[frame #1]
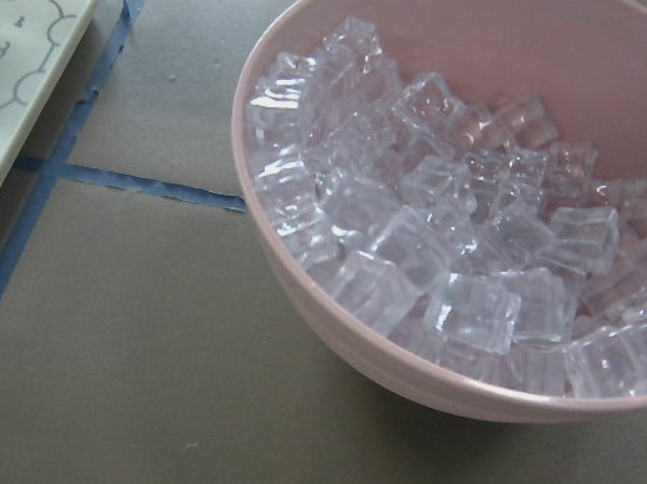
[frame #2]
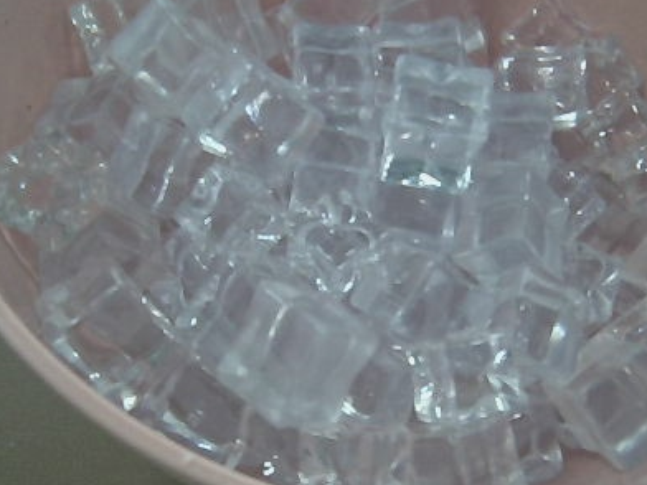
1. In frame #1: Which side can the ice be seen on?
right
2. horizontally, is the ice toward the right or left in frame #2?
right
